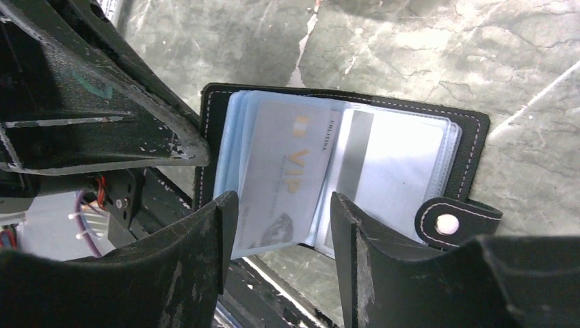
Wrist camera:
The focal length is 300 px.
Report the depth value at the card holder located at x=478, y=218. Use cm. It's roughly 12.4 centimetres from the lens.
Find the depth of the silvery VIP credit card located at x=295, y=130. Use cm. Somewhere near 15.1 centimetres.
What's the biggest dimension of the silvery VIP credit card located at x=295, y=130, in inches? I'd guess 3.2 inches.
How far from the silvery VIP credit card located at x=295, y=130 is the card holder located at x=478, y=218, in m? My estimate is 0.091 metres.
